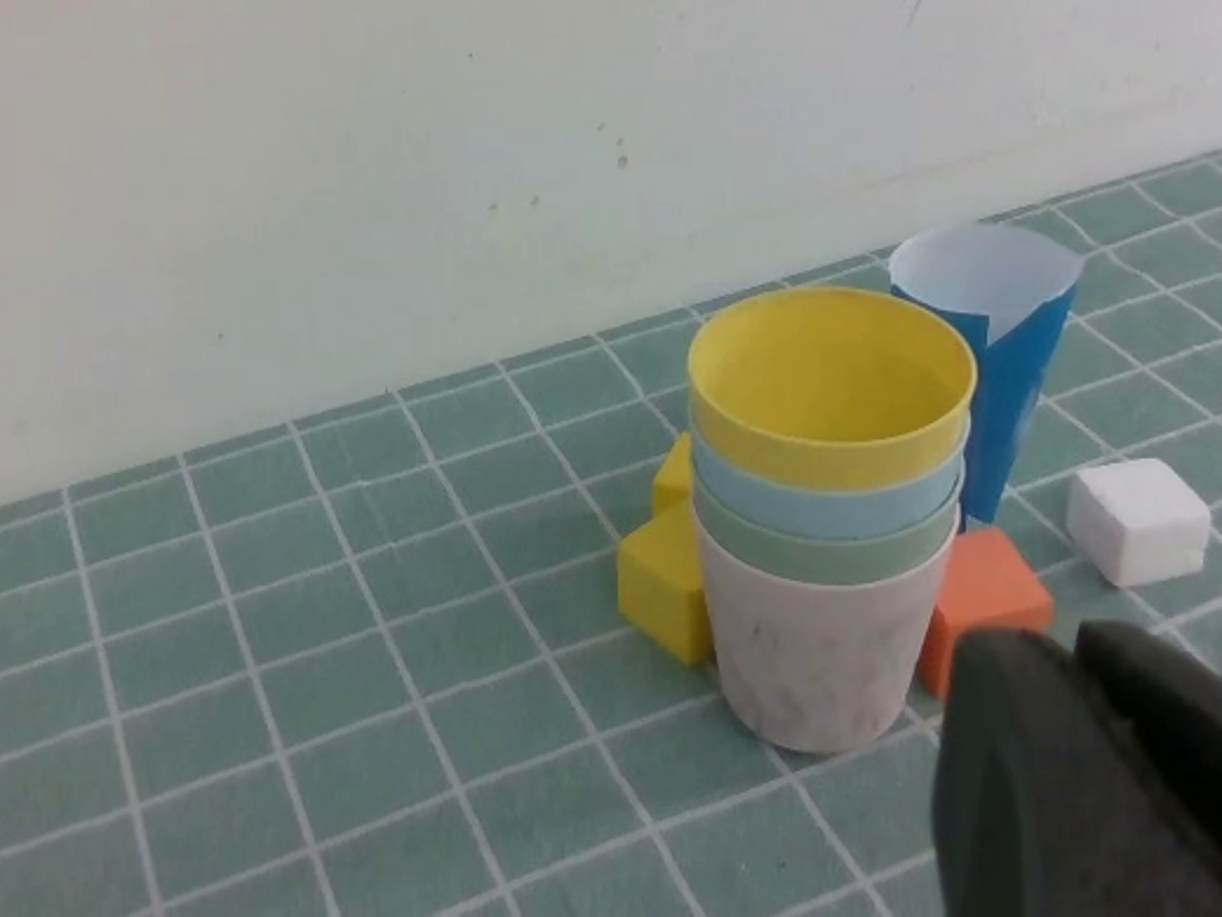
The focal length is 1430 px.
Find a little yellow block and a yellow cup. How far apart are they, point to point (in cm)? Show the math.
Little yellow block: pixel (659, 570), depth ~ 49.7 cm
Yellow cup: pixel (821, 386), depth ~ 45.4 cm
Difference in the image plane ~ 8.0 cm
Depth difference = 49.7 - 45.4 = 4.3 cm
Distance = sqrt(difference in the image plane**2 + depth difference**2) = sqrt(8.0**2 + 4.3**2) = 9.1 cm
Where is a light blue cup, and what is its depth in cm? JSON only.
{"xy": [821, 516], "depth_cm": 39.6}
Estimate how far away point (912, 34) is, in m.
0.681
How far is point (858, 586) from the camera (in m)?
0.411
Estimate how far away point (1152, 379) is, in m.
0.629
